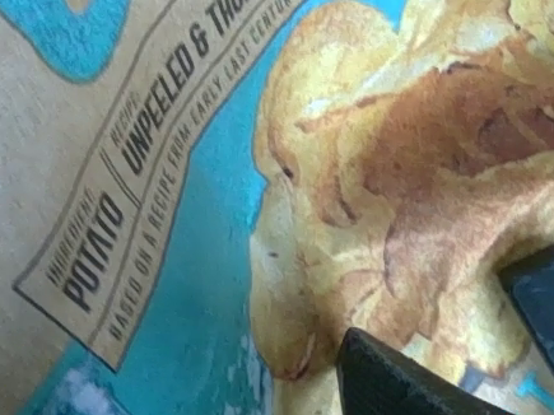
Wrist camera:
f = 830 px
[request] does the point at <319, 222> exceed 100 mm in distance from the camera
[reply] Yes
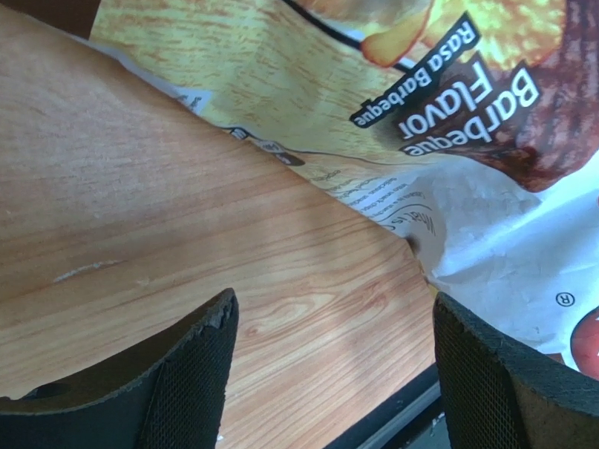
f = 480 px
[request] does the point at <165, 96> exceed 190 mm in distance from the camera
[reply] No
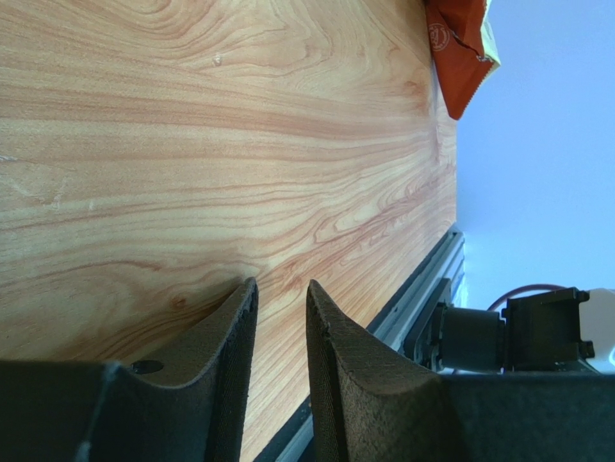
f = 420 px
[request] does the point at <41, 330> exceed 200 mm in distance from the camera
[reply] No
